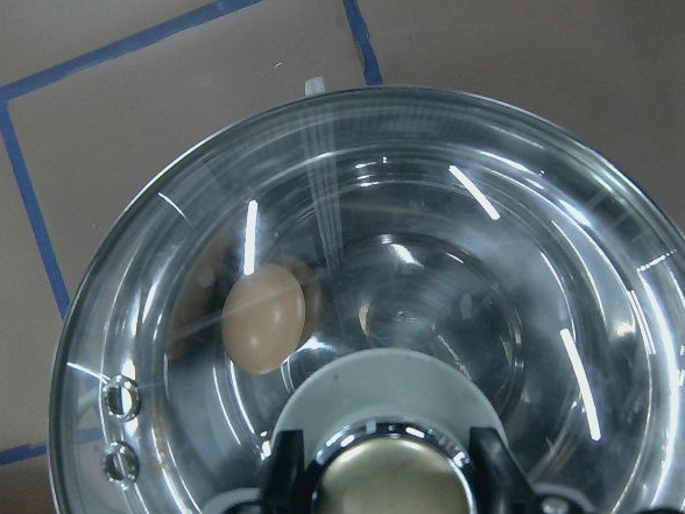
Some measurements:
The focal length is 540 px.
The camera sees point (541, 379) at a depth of 283 millimeters.
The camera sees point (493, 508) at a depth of 127 millimeters.
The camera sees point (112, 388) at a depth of 218 millimeters.
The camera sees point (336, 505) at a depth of 135 millimeters.
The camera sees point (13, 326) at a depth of 378 millimeters.
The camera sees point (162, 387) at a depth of 237 millimeters.
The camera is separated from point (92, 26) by 353 millimeters.
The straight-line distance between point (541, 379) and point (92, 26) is 349 millimeters.
